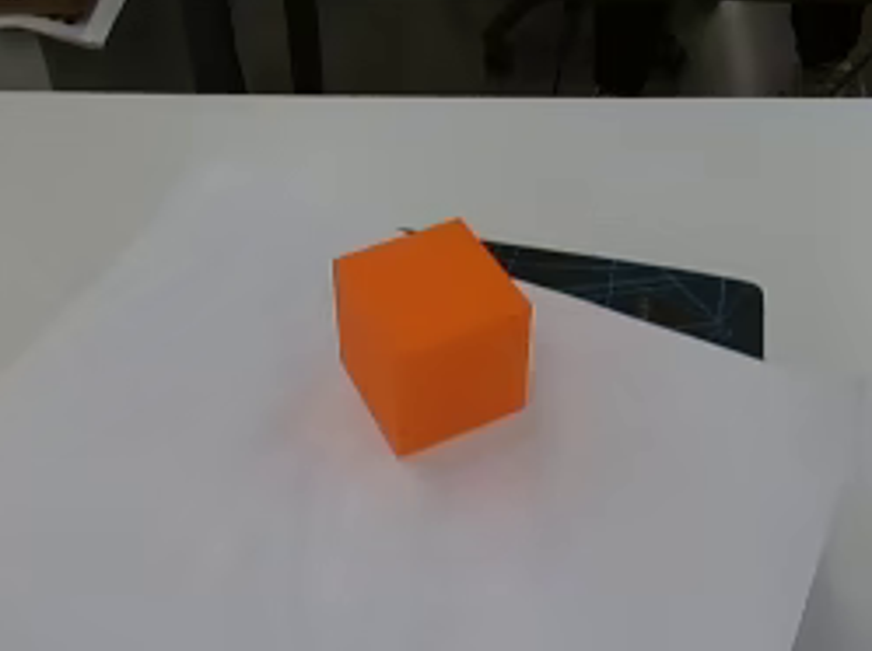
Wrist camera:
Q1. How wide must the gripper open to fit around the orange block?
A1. around 68 mm

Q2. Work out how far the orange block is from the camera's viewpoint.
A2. around 339 mm

